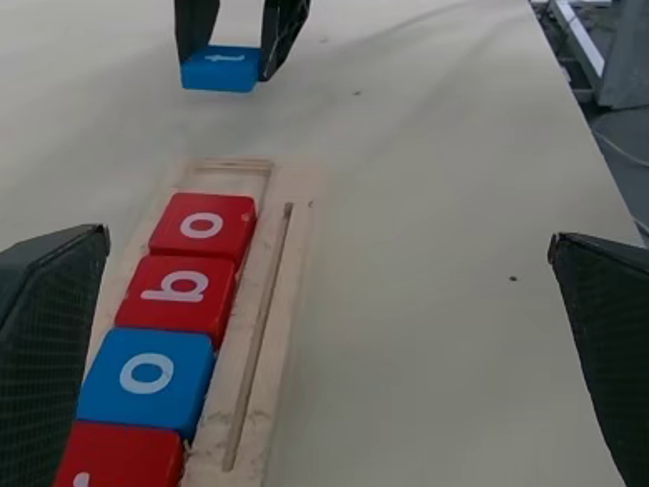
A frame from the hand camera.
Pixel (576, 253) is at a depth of 10.0 centimetres.
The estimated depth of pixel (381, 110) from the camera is 31.4 centimetres.
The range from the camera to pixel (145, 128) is 30.3 centimetres.
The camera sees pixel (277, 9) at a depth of 28.4 centimetres.
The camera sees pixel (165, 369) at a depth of 16.2 centimetres.
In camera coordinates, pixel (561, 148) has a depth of 28.6 centimetres.
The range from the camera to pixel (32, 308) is 7.1 centimetres.
